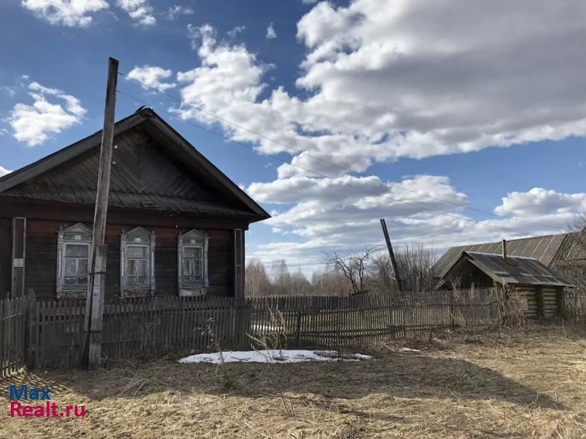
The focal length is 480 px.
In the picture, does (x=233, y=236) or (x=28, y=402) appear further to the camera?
(x=233, y=236)

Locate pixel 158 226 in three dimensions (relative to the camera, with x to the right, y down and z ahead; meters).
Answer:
(-3.87, 0.20, 13.64)

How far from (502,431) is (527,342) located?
1142 centimetres

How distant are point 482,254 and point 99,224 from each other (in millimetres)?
17799

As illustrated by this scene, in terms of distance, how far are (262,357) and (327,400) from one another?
404cm

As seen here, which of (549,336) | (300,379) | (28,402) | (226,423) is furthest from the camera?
(549,336)

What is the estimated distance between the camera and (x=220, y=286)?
14.7 metres

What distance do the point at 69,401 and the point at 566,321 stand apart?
72.2ft

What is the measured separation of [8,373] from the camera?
877 centimetres

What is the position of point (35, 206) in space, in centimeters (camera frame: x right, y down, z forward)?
(-634, -32, 1164)

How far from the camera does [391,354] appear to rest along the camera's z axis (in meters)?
12.3

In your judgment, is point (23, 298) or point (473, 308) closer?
point (23, 298)

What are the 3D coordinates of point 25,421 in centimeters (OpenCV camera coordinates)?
(-352, 266, 620)

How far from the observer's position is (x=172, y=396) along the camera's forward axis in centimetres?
706

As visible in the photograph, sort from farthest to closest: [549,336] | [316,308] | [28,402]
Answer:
[549,336], [316,308], [28,402]

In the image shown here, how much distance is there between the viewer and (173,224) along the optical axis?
45.4 ft

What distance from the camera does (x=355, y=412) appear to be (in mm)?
6288

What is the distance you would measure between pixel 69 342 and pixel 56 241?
11.8 feet

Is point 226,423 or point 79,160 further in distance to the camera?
point 79,160

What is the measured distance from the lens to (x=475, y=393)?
7.67 meters

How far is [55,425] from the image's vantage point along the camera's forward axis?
19.7ft

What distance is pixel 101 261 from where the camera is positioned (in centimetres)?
943

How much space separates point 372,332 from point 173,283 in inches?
243
